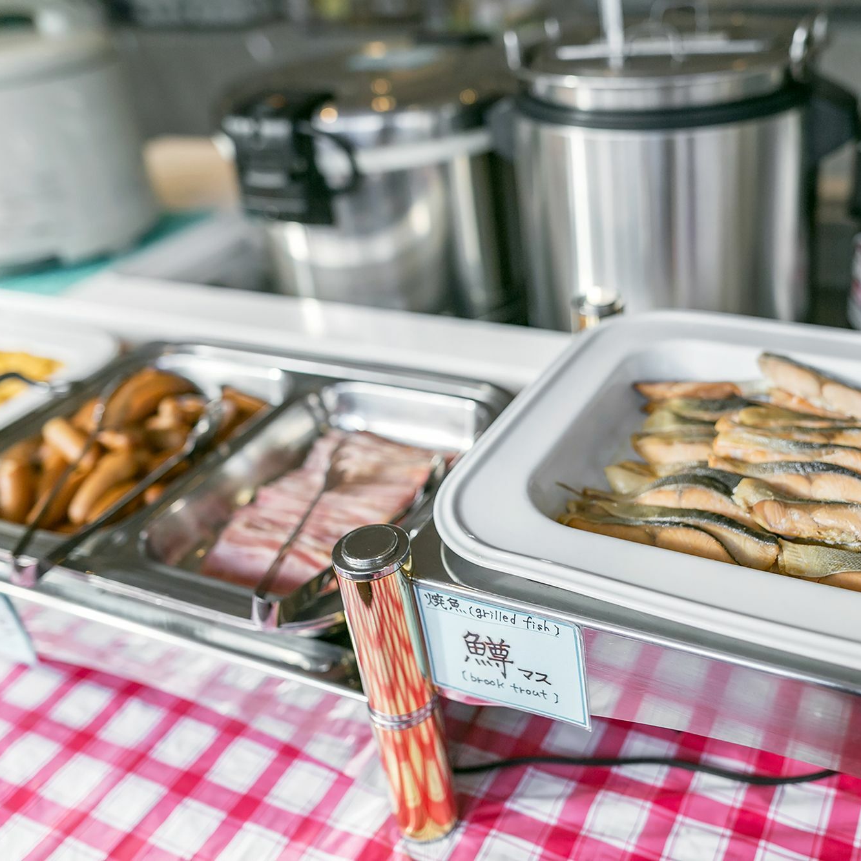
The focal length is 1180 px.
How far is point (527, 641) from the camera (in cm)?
72.9
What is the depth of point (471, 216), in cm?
134.3
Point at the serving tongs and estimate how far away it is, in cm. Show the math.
Pixel: (321, 587)
Endpoints: (275, 628), (435, 455)
Size in the image = sqrt((435 - 275)^2 + (628 - 455)^2) = 236 px
True size ≈ 17.0 cm
Depth = focal length * true size / size in the image = 1180 * 17.0 / 236 = 85.0 cm
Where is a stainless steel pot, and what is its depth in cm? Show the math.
Pixel: (669, 167)
Endpoints: (519, 198), (850, 131)
Size in the image = sqrt((850 - 519)^2 + (198 - 131)^2) = 338 px
True size ≈ 32.5 cm
Depth = focal length * true size / size in the image = 1180 * 32.5 / 338 = 113.5 cm
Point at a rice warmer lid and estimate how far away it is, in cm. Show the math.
Pixel: (389, 91)
Endpoints: (226, 101), (508, 83)
Size in the image = sqrt((508 - 226)^2 + (101 - 83)^2) = 283 px
True size ≈ 31.0 cm
Depth = focal length * true size / size in the image = 1180 * 31.0 / 283 = 129.3 cm
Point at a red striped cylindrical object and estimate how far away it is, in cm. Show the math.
Pixel: (395, 677)
Endpoints: (364, 528), (431, 838)
Size in the image = sqrt((431 - 364)^2 + (838 - 528)^2) = 317 px
True size ≈ 20.9 cm
Depth = focal length * true size / size in the image = 1180 * 20.9 / 317 = 77.8 cm
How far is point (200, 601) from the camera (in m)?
0.879
